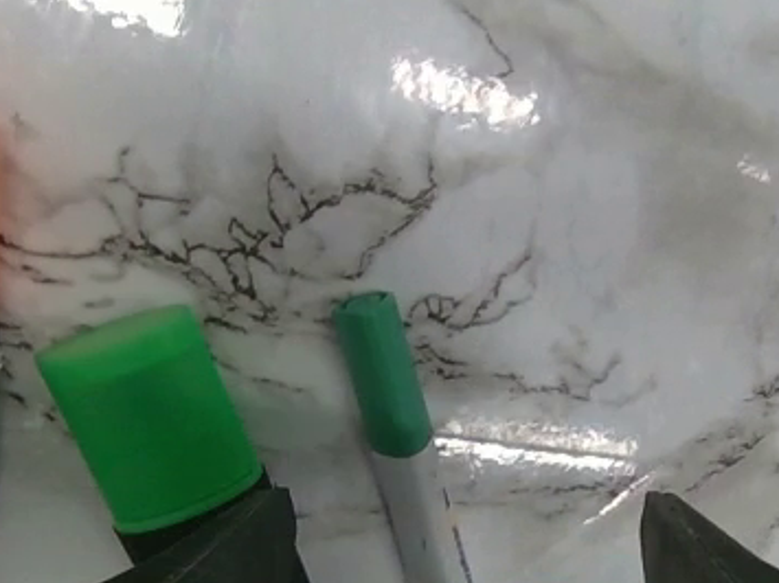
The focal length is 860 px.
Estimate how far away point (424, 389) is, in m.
0.174
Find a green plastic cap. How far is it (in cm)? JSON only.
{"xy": [134, 384], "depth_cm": 13.8}
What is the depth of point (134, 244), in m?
0.146
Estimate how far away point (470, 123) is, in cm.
16.1
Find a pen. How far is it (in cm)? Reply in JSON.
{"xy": [369, 318], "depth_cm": 15.6}
